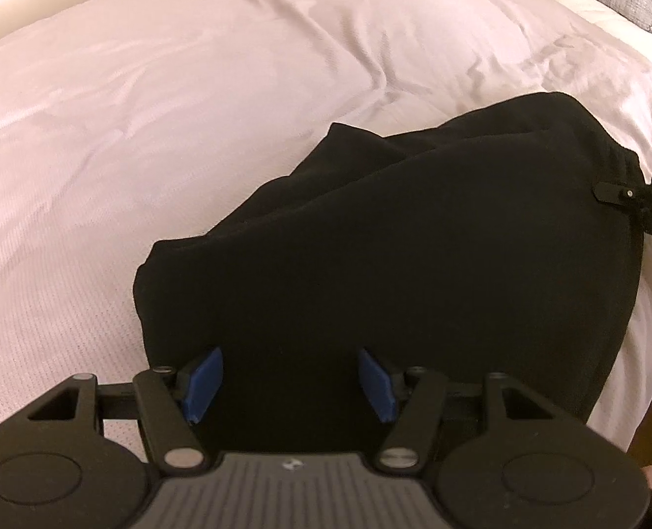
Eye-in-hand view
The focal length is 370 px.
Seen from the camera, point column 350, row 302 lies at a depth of 160mm.
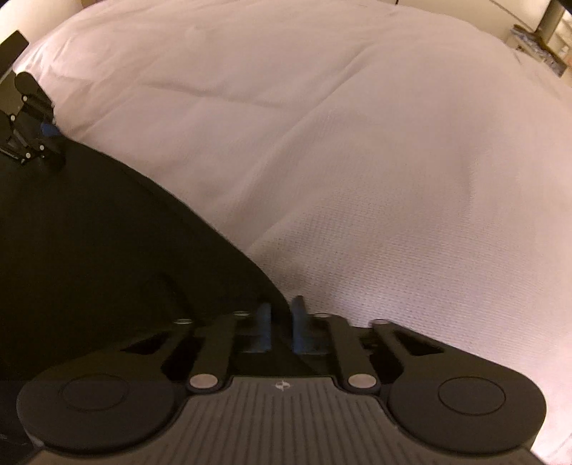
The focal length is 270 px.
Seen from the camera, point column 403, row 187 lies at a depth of 203mm.
